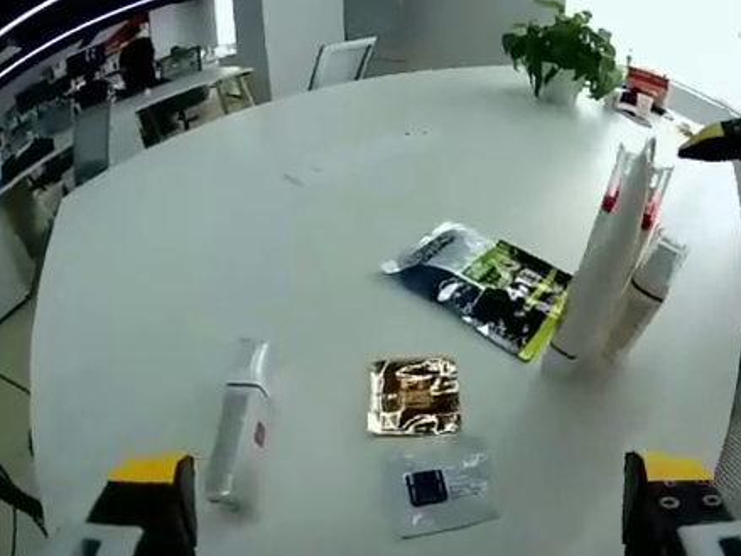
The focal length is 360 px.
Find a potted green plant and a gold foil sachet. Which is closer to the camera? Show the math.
Potted green plant: at (562, 51), depth ≈ 74.0 cm
Gold foil sachet: at (414, 394), depth ≈ 24.2 cm
Compare the depths: 24.2 < 74.0
Closer to the camera: gold foil sachet
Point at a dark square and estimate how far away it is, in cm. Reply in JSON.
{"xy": [439, 489], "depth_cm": 19.5}
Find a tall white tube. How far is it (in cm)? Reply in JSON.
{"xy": [606, 259], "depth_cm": 16.7}
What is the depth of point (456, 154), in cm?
54.2
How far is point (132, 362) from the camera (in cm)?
24.7
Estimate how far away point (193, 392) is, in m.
0.23
